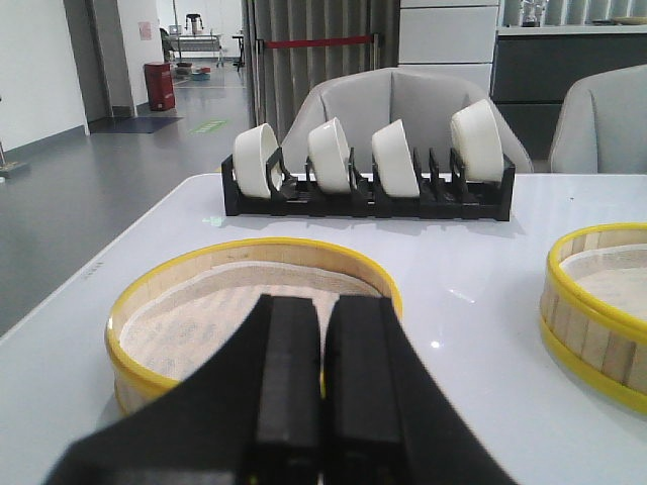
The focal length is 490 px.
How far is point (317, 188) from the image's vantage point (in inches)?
28.85

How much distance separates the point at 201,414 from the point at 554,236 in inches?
25.39

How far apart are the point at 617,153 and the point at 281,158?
0.684m

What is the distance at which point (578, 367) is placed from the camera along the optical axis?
0.382 metres

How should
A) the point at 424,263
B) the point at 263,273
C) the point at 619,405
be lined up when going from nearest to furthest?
the point at 619,405, the point at 263,273, the point at 424,263

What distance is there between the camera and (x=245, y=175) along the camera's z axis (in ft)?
2.312

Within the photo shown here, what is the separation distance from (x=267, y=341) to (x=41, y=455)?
0.315 m

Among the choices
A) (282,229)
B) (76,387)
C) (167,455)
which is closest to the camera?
(167,455)

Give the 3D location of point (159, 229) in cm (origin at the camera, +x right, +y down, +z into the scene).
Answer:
(-22.6, 1.3, 68.1)

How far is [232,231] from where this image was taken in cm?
67.0

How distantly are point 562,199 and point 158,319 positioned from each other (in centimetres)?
61.8

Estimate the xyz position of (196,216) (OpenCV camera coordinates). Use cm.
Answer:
(-18.6, -0.5, 72.4)

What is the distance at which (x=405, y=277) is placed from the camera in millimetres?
544

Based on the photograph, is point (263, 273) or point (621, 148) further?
point (621, 148)

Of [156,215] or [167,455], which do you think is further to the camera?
[156,215]

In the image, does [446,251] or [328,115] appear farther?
[328,115]

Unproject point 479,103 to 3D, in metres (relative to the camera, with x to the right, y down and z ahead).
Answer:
(0.217, -0.163, 0.697)

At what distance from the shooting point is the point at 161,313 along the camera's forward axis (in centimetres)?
43.6

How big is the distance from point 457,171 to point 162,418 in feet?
2.373

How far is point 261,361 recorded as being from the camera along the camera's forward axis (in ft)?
0.287

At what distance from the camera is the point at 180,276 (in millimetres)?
457

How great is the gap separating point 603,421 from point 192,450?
367 mm

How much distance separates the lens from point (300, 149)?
0.954 metres
